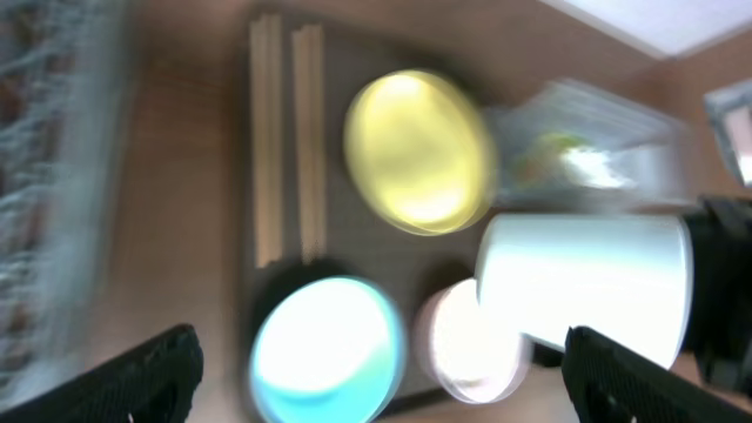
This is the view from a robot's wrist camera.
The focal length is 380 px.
1. Gripper needs to line up with the light blue bowl @ (327,351). Right or left?
left
2. State whether the fingertips appear to the right or left of the yellow plate @ (418,150) in the image.
left
3. With the yellow plate @ (418,150) as the reference, is the light blue bowl @ (327,351) down or up on screen?
down
